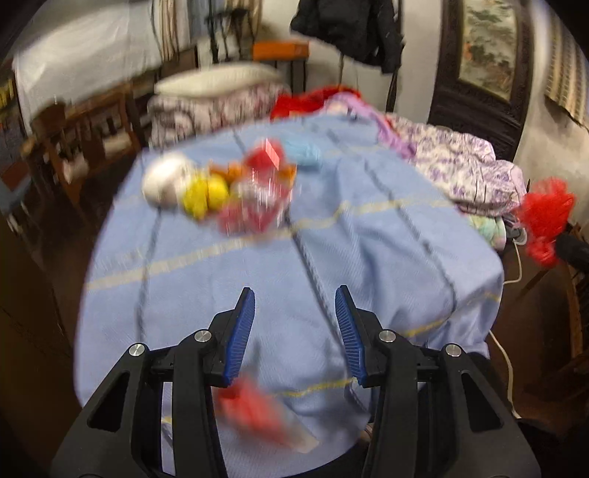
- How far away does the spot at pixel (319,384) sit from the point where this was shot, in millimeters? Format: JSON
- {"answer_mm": 138}
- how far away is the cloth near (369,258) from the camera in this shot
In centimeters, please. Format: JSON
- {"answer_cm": 20}
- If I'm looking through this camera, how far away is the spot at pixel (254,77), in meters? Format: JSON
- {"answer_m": 1.03}
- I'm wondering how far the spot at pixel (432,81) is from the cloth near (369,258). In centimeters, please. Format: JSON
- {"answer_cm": 152}
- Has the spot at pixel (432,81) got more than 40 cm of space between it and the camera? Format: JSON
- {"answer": true}
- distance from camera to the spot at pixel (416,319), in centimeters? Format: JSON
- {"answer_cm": 16}
